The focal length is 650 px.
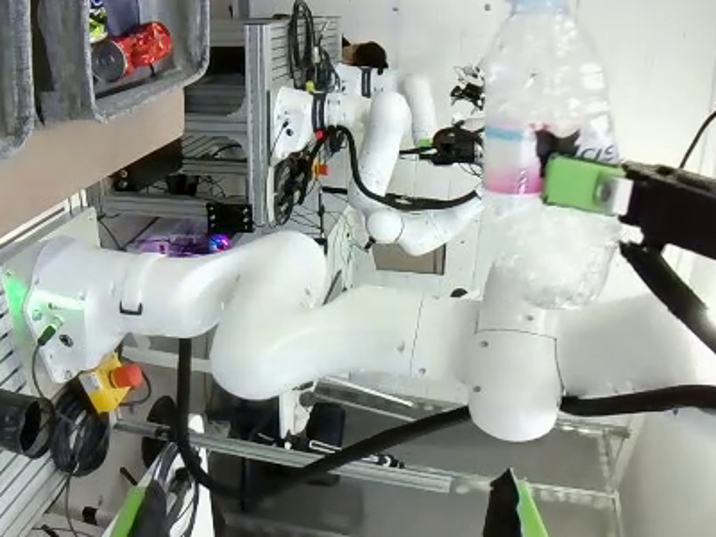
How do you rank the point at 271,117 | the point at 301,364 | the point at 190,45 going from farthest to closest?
1. the point at 271,117
2. the point at 190,45
3. the point at 301,364

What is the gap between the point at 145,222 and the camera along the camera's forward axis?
2380mm

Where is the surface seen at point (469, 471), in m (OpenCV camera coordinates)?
(0.669, 1.167, 3.625)

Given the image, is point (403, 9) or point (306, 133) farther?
point (403, 9)

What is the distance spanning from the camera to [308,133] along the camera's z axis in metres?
1.949

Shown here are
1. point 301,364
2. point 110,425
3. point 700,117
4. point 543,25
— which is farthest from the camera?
point 700,117

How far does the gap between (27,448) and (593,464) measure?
360.5cm

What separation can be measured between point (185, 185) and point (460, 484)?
2.120 m

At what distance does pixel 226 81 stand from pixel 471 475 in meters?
2.509

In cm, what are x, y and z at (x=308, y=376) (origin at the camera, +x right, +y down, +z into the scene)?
(-5.7, 12.8, 75.9)

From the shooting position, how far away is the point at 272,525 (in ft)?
10.501

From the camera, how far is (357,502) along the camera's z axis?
335.2cm

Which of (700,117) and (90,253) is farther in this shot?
(700,117)

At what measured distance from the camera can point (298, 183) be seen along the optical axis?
2094 mm

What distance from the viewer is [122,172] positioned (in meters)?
2.157

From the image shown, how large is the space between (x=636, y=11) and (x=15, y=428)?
3.517 metres

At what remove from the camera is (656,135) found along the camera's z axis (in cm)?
334.4

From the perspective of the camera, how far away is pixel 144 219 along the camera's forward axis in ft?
7.794

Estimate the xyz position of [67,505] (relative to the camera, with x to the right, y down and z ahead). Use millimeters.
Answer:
(-479, 388, 949)

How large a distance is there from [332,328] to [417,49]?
2.979 meters

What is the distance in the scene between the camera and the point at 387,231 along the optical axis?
5.918ft

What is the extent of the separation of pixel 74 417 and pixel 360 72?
1.922 metres

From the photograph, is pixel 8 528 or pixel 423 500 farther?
pixel 423 500
